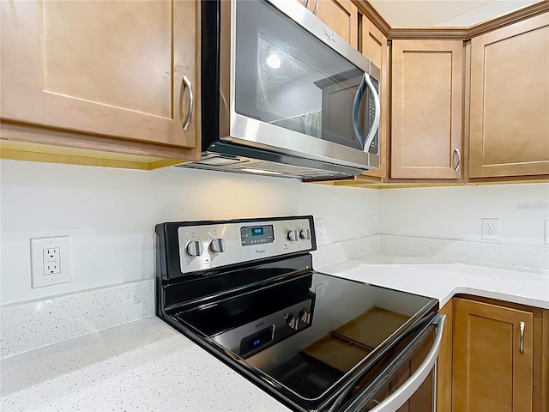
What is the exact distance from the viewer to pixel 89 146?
57cm

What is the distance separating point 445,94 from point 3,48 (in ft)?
5.44

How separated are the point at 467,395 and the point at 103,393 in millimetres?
1324

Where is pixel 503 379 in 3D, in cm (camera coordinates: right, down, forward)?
(87, 66, 111)

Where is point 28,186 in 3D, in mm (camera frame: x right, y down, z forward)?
(-600, -47, 719)

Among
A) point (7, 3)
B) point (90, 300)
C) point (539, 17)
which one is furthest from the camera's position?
point (539, 17)

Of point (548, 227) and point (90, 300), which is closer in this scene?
point (90, 300)

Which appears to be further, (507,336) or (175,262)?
(507,336)

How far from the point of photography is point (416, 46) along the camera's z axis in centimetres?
146

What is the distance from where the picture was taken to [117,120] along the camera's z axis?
58 cm

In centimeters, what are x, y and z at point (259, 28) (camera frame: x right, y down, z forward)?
(-4, -44, 73)

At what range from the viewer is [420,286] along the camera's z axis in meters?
1.22

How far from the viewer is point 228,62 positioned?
0.67 m

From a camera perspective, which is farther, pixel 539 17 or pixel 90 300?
pixel 539 17

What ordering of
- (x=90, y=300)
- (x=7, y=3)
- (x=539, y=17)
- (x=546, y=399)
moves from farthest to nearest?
(x=539, y=17) → (x=546, y=399) → (x=90, y=300) → (x=7, y=3)

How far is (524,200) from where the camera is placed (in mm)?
1545

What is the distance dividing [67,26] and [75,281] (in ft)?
1.99

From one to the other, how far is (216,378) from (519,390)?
3.88 ft

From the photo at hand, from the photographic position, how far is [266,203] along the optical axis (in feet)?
4.18

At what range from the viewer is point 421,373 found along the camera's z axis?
75 cm

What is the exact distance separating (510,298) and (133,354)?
50.4 inches

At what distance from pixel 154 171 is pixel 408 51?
1350 millimetres

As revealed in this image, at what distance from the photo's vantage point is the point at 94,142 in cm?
57
